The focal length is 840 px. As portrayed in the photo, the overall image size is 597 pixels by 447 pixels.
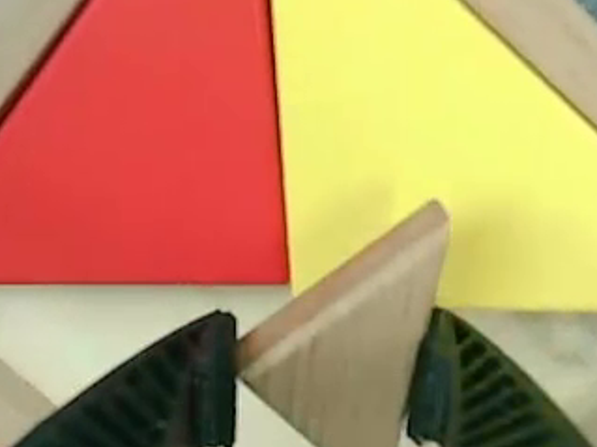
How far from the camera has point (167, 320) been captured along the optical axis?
0.141 m

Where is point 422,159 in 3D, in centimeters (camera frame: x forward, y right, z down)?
(11.4, 1.7, -0.9)

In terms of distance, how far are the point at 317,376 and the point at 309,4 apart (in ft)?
0.161

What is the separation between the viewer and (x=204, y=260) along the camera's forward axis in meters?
0.127

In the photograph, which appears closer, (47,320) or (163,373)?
(163,373)

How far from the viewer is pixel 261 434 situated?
0.146 m

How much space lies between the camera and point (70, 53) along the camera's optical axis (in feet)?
0.391

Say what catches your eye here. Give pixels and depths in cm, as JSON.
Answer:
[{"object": "red triangle", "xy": [145, 124], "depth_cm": 12.1}, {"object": "plain wooden triangle", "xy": [349, 328], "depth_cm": 11.1}, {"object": "yellow triangle", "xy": [442, 105], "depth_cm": 11.1}]

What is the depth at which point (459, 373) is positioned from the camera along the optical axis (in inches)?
4.26

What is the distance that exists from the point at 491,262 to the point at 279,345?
3.2 centimetres

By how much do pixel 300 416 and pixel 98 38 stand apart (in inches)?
2.33

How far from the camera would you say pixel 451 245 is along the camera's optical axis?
11.8 centimetres

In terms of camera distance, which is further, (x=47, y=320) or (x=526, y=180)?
(x=47, y=320)

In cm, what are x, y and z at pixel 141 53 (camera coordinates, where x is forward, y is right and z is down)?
(11.7, -2.2, -2.4)

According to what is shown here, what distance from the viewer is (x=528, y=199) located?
11.3 cm

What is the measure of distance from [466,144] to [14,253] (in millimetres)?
72

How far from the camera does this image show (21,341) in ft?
0.479
